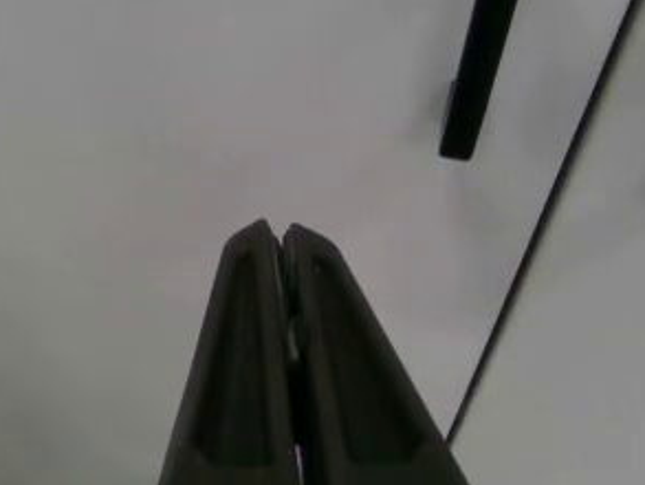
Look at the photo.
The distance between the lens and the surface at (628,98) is 9.4in.
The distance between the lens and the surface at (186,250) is 12.8in.
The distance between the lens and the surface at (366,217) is 11.4in.
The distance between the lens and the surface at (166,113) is 10.9in.
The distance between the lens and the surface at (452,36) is 9.2in.
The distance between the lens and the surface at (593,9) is 8.7in.
